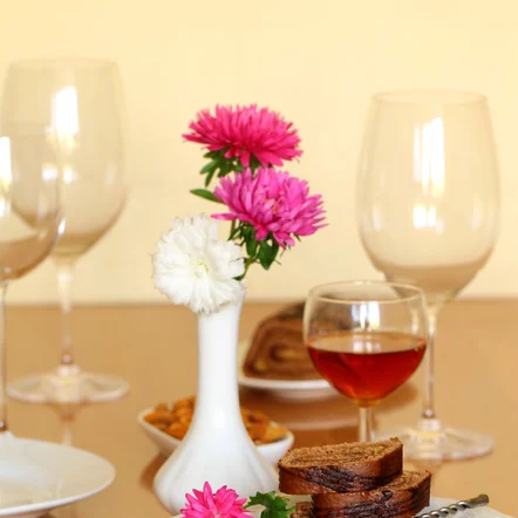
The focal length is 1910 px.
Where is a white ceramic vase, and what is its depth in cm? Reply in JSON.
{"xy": [215, 424], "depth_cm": 123.5}
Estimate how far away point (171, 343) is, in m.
1.812
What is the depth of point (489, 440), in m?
1.435
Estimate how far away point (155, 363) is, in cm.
173.0
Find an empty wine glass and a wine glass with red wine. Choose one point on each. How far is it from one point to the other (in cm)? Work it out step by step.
Empty wine glass: pixel (431, 220), depth ≈ 139.9 cm
Wine glass with red wine: pixel (366, 340), depth ≈ 127.2 cm
Gap in the image plane ≈ 10.1 cm
Depth gap = 139.9 - 127.2 = 12.7 cm
Total distance = sqrt(gap in the image plane^2 + depth gap^2) = sqrt(10.1^2 + 12.7^2) = 16.2 cm
